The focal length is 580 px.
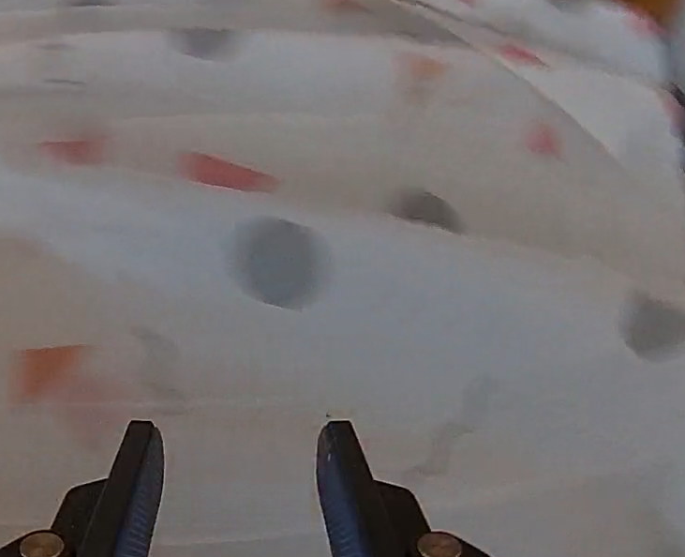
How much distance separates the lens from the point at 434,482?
187mm

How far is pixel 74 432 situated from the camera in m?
0.18

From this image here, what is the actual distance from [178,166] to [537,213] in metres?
0.17

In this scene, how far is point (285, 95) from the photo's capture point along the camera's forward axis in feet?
0.84

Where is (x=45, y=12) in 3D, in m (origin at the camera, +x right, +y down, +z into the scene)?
(-0.170, -0.161, 0.283)

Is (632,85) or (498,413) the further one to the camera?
(632,85)

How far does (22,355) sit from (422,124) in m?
0.20

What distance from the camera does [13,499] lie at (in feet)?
0.52

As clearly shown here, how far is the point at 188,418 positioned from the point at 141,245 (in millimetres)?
67

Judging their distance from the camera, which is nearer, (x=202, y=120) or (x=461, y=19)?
(x=202, y=120)

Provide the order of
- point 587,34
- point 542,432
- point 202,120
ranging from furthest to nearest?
point 587,34 > point 202,120 > point 542,432

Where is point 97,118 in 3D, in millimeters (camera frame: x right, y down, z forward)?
(-109, -74, 238)

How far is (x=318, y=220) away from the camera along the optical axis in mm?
193

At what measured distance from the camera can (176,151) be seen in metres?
0.24

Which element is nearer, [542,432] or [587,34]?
[542,432]

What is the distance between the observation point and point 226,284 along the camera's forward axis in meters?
0.20

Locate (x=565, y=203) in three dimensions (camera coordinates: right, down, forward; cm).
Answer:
(11.2, -3.6, 27.2)

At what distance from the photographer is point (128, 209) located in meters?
0.20

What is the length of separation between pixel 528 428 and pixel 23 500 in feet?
0.58

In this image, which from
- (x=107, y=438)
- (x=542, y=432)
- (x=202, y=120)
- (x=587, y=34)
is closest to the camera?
(x=107, y=438)

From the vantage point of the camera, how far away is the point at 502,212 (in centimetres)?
26.4

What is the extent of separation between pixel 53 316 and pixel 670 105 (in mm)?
348

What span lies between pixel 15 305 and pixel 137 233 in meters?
0.06
